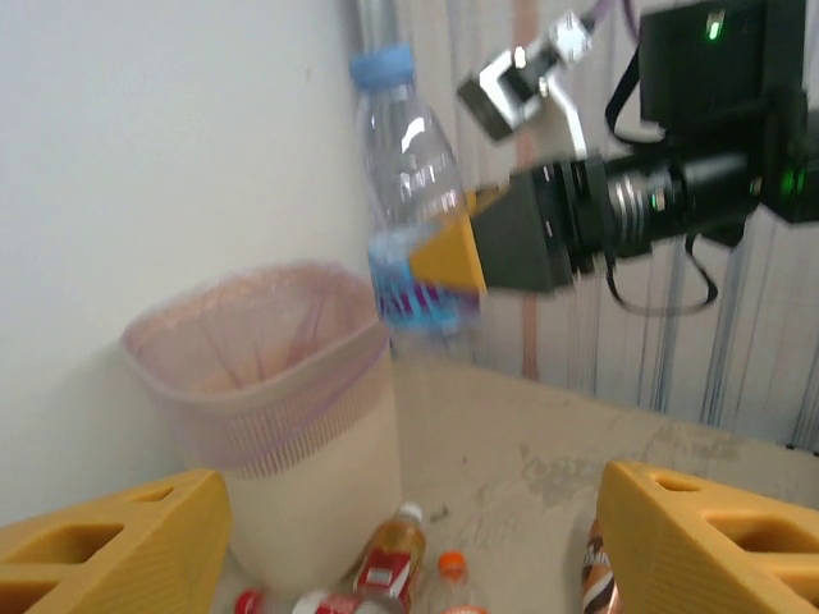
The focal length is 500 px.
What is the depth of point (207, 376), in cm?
62.8
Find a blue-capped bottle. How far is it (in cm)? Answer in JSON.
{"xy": [413, 178], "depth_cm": 25.1}
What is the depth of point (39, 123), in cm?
52.7
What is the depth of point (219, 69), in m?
0.677
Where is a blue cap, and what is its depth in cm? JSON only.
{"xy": [385, 69], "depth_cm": 23.8}
